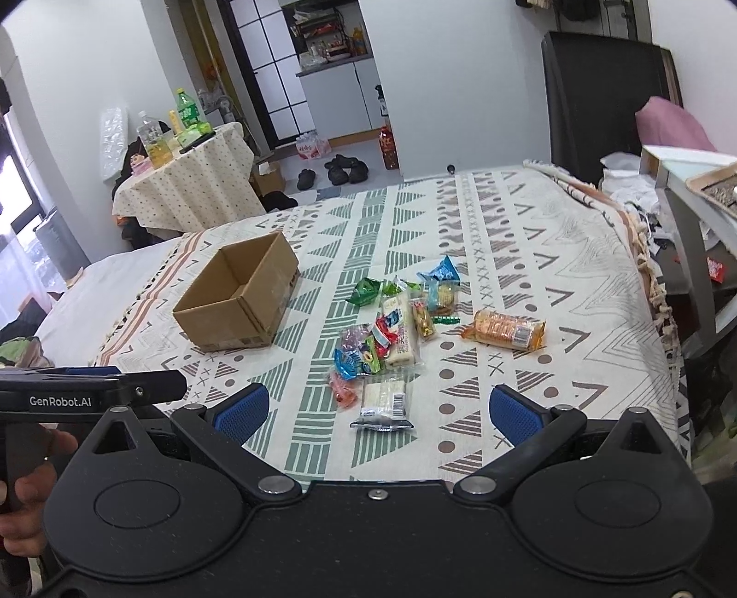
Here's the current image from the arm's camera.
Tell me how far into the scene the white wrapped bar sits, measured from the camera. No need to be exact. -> around 371 mm
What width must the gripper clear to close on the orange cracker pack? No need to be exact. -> around 42 mm
